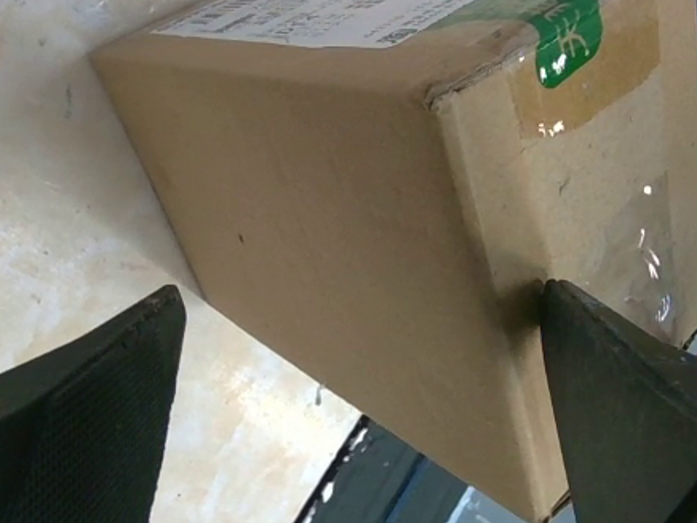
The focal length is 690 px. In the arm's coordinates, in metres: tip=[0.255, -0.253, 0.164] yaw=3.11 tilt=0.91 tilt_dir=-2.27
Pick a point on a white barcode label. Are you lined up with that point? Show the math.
White barcode label: at (384, 13)
Going straight down, the gripper lands at: (113, 195)
Gap right in the picture ~ 0.024 m
Gap up in the picture ~ 0.062 m
Picture right, in the arm's axes = (cos(yaw), sin(yaw)) = (cos(3.11), sin(3.11)) = (-1.000, 0.032)
Picture up, in the arm's axes = (-sin(yaw), cos(yaw)) = (-0.032, -1.000)
Move = gap right * picture right + gap up * picture up = 0.024 * (-1.000, 0.032) + 0.062 * (-0.032, -1.000) = (-0.026, -0.061) m
Goal = tip + move = (0.255, -0.253) + (-0.026, -0.061) = (0.229, -0.314) m
Length of the move = sqrt((-0.026)**2 + (-0.061)**2) = 0.066 m
Lined up (within 0.02 m)? 0.066 >= 0.02, so no
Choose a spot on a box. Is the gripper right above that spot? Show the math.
Box: at (411, 122)
Going straight down, the gripper lands at: (113, 195)
Gap right in the picture ~ -0.004 m
Gap up in the picture ~ 0.039 m
Picture right, in the arm's axes = (cos(yaw), sin(yaw)) = (cos(3.11), sin(3.11)) = (-1.000, 0.032)
Picture up, in the arm's axes = (-sin(yaw), cos(yaw)) = (-0.032, -1.000)
Move = gap right * picture right + gap up * picture up = -0.004 * (-1.000, 0.032) + 0.039 * (-0.032, -1.000) = (0.003, -0.039) m
Goal = tip + move = (0.255, -0.253) + (0.003, -0.039) = (0.258, -0.292) m
Length of the move = sqrt(0.003**2 + (-0.039)**2) = 0.039 m
Lined up (within 0.02 m)? 0.039 >= 0.02, so no
